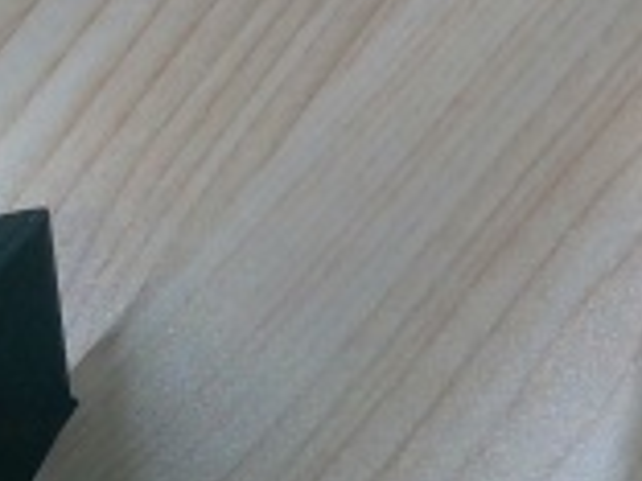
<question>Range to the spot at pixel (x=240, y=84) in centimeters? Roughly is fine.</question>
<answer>12 centimeters</answer>
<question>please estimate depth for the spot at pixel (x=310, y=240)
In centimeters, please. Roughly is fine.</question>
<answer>11 centimeters</answer>
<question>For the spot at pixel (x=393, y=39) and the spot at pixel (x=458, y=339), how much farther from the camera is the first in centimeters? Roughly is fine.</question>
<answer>2 centimeters</answer>
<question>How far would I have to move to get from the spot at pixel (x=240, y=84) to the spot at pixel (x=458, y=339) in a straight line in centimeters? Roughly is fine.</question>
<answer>5 centimeters</answer>
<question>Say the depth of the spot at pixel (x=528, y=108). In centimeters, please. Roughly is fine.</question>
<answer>12 centimeters</answer>
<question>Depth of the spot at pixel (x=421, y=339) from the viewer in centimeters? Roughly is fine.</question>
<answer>11 centimeters</answer>
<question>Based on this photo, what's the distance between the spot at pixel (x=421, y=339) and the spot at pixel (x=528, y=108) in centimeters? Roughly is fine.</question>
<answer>4 centimeters</answer>
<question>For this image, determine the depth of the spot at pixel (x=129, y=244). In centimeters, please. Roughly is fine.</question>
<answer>11 centimeters</answer>
